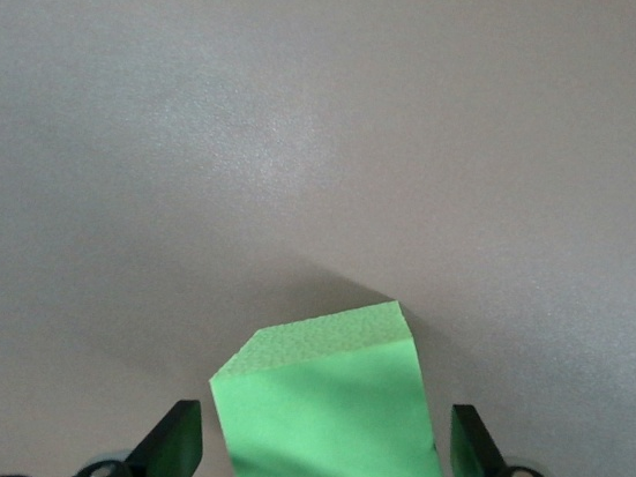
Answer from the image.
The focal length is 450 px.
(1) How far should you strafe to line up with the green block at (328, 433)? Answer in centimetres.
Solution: 0.3 cm right.
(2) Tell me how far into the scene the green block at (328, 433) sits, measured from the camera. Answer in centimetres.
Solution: Around 12.8 cm.
